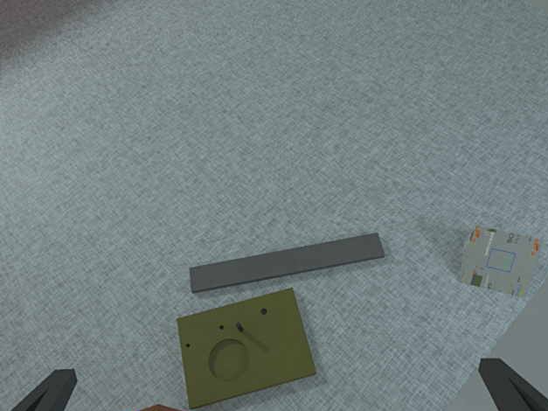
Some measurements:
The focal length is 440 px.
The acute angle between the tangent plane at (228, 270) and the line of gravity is 90°.
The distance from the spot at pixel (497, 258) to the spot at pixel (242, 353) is 11 inches.
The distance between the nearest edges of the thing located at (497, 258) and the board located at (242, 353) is 7 inches.
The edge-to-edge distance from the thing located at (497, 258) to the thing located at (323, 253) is 3 inches.
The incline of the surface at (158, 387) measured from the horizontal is 0°.
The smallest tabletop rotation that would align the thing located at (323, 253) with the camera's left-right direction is 9°.
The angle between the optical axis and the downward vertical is 29°.
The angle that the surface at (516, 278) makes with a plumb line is 50°.
